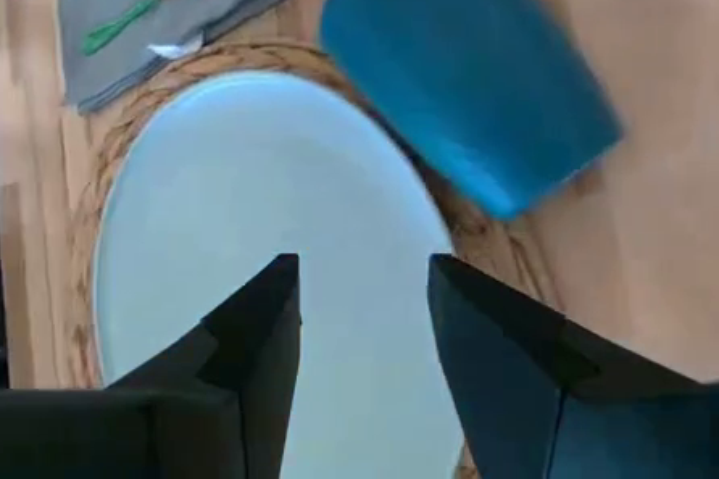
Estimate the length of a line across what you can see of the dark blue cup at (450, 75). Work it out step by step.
Physical size ~ 6.5 cm
Edges: (390, 123), (541, 4)
Apparent size = sqrt((541 - 390)**2 + (123 - 4)**2) = 192 px
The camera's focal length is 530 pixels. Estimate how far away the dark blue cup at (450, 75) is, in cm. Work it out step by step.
Distance from the camera = focal length * physical size / apparent size = 530 * 6.5 / 192 = 17.9 cm
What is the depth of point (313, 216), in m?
0.273
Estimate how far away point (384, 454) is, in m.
0.245
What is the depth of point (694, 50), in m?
0.191
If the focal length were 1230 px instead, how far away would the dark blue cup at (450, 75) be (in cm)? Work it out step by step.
Distance from the camera = focal length * physical size / apparent size = 1230 * 6.5 / 192 = 41.6 cm
